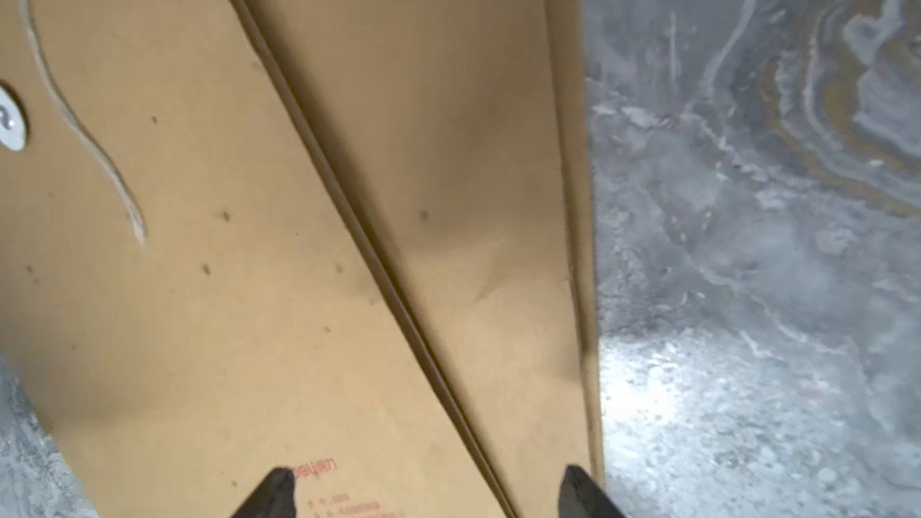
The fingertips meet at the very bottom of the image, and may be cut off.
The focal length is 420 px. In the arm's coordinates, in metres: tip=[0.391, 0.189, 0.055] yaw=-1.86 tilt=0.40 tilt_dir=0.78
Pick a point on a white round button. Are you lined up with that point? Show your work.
White round button: at (6, 117)
Going straight down, the gripper lands at: (476, 392)
Error right in the image ≈ -0.200 m
Error up in the image ≈ 0.077 m
Image right, in the arm's axes = (cos(yaw), sin(yaw)) = (cos(-1.86), sin(-1.86)) = (-0.285, -0.958)
Image up, in the arm's axes = (-sin(yaw), cos(yaw)) = (0.958, -0.285)
Move = error right × image right + error up × image up = -0.200 × (-0.285, -0.958) + 0.077 × (0.958, -0.285) = (0.131, 0.170) m
Goal = tip + move = (0.391, 0.189) + (0.131, 0.170) = (0.522, 0.359) m
Length of the move = √(0.131² + 0.170²) = 0.215 m
Lined up (within 0.02 m)? 0.215 ≥ 0.02, so no
